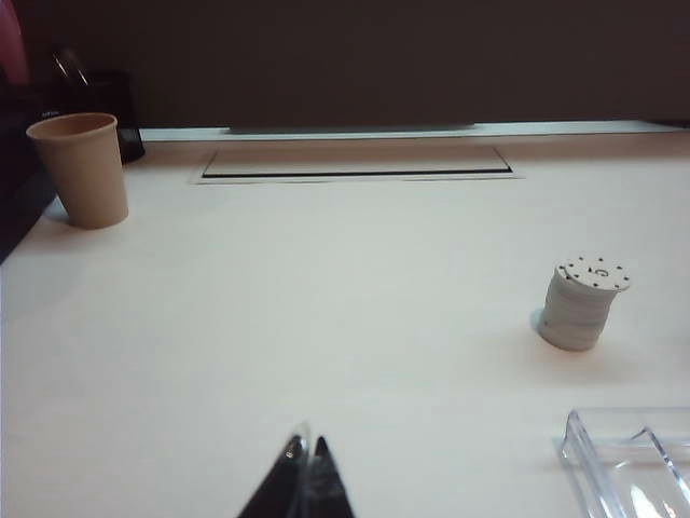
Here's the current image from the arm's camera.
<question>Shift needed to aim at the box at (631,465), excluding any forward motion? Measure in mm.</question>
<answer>right 149, then down 133</answer>
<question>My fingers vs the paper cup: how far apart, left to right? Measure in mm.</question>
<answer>left 241</answer>
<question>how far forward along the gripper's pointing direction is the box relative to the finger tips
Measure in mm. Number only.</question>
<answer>105</answer>
